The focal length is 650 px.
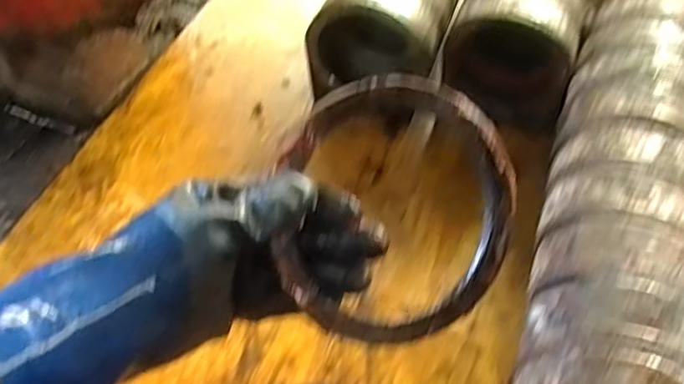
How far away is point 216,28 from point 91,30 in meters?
0.333

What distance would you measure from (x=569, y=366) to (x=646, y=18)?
0.622m

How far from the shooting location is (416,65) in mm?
1063

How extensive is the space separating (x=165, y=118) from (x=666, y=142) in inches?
31.44

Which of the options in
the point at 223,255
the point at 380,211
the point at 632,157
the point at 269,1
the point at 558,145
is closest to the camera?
the point at 223,255

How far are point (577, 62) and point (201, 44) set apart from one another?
2.298 feet

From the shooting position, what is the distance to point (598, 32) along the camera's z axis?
1047 millimetres

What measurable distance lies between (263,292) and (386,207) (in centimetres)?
69.5

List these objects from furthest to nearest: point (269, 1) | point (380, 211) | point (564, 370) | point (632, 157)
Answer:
point (269, 1) > point (380, 211) > point (632, 157) > point (564, 370)

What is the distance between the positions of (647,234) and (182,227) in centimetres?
61.5

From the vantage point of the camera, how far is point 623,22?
1038mm

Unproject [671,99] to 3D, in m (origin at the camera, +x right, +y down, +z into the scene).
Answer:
(0.457, -0.128, 0.903)

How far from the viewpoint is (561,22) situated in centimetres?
103.0

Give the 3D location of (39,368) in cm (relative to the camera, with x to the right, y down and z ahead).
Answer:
(-13.0, 7.6, 27.9)

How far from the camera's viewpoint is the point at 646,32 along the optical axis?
3.274ft

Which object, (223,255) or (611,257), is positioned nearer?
(223,255)

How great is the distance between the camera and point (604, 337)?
0.675 meters

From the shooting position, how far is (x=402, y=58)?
3.614 ft

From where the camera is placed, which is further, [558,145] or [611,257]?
[558,145]

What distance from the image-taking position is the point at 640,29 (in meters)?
1.004

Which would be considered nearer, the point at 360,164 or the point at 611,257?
the point at 611,257

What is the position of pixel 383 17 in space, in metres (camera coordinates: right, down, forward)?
(0.066, -0.278, 1.030)

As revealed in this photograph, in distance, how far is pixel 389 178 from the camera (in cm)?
109.4
